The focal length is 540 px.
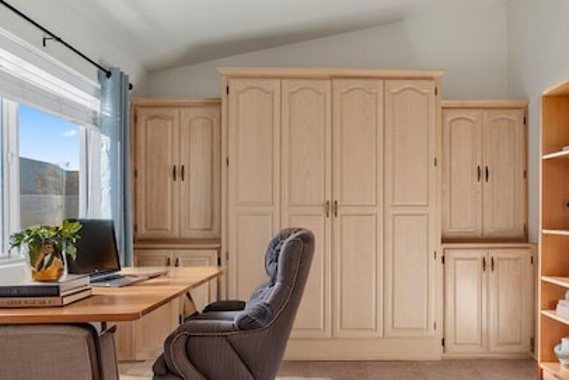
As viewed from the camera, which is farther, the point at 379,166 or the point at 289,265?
the point at 379,166

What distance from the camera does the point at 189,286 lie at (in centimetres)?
254

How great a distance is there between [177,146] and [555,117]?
2845 mm

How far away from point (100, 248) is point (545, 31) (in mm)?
3462

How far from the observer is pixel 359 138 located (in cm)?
413

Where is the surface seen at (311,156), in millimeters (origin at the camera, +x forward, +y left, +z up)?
(4145, -214, 253)

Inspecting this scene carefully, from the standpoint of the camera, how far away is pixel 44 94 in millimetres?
3416

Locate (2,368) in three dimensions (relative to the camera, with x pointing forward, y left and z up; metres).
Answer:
(1.87, 0.95, -0.61)

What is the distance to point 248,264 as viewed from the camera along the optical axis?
414cm

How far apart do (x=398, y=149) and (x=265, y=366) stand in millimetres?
2344

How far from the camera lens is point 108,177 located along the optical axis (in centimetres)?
405

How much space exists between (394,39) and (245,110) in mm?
1628

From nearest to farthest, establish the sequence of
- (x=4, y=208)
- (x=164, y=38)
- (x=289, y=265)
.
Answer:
(x=289, y=265) → (x=4, y=208) → (x=164, y=38)

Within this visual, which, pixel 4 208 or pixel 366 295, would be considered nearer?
pixel 4 208

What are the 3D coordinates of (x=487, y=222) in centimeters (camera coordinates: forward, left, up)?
(423, -164, -26)

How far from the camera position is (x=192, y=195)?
4444 mm

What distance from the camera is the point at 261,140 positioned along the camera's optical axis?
4.19 meters

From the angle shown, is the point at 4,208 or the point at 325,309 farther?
the point at 325,309

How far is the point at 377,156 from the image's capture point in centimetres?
411

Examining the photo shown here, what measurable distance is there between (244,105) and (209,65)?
1029 mm

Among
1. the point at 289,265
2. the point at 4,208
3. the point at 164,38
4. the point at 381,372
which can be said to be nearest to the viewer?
the point at 289,265

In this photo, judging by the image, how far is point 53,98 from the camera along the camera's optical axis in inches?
139

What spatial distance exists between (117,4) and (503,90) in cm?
323
